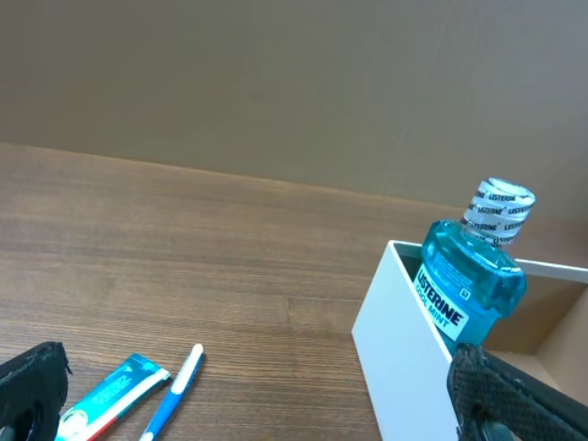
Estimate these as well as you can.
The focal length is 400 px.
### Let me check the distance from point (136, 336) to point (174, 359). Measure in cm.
Best guess: 3.8cm.

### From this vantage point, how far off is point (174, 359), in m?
I'd estimate 0.294m.

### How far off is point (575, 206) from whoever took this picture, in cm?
About 71.4cm from the camera.

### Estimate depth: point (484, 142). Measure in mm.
The depth is 630mm.

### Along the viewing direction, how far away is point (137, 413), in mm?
Approximately 249mm.

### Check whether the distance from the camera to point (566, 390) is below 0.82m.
Yep

